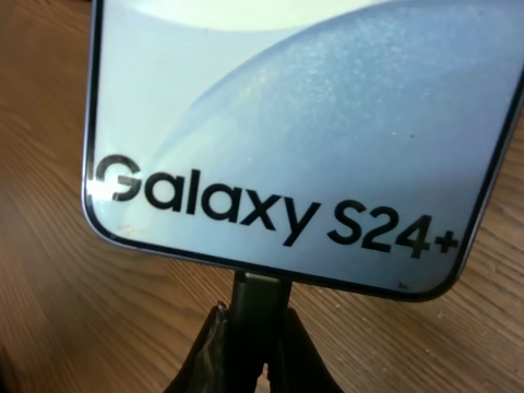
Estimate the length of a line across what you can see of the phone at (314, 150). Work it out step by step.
Actual span ≈ 7.7 cm
Endpoints: (84, 150), (504, 150)
Apparent span = 504 - 84 = 420 px
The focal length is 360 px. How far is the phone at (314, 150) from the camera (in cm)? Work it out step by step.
Depth = focal length × actual span / apparent span = 360 × 7.7 / 420 = 6.6 cm
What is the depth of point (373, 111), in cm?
6.2
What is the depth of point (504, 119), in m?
0.061
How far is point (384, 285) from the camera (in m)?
0.068
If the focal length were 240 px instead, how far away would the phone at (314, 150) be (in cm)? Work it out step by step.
Depth = focal length × actual span / apparent span = 240 × 7.7 / 420 = 4.4 cm
